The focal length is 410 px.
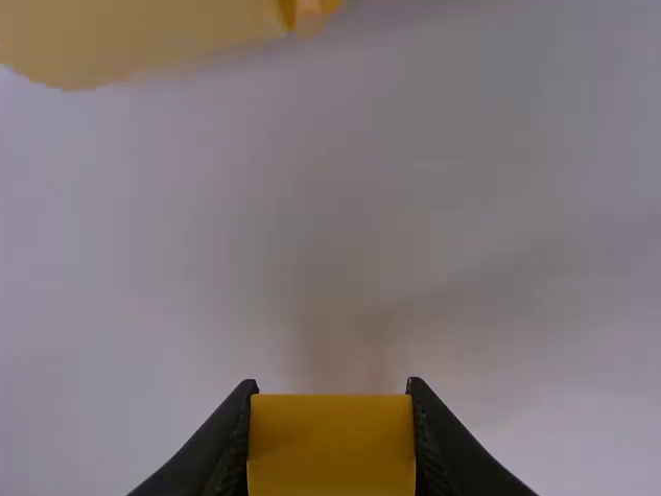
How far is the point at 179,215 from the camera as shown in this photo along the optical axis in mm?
97

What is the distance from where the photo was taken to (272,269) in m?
0.104

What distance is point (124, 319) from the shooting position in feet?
0.399

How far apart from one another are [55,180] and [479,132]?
0.095 meters

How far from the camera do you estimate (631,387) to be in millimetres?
114

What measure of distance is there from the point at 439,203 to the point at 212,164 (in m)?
0.049

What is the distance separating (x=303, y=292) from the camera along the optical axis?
0.351 feet

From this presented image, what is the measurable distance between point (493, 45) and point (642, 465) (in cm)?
14.7

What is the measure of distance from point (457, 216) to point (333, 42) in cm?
4.3

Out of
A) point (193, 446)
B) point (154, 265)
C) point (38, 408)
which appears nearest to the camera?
point (193, 446)

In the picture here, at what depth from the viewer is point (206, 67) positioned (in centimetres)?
7.7

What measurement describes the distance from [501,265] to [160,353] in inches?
4.12

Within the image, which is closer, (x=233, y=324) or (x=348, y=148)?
(x=348, y=148)

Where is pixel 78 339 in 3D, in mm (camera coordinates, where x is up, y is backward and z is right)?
(-30, -131, -81)

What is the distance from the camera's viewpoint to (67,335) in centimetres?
13.0

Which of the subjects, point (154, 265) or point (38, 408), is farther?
point (38, 408)

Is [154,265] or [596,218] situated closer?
[596,218]

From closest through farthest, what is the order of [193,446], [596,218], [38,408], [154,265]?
[193,446]
[596,218]
[154,265]
[38,408]

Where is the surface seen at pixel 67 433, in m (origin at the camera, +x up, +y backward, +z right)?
(-0.078, -0.169, -0.110)

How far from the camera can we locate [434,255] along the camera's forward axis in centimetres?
9.5

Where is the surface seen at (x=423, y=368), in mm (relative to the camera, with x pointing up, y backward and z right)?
(-35, -119, 27)

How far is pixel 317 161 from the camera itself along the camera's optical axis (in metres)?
0.085

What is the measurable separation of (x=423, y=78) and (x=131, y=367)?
0.126 meters
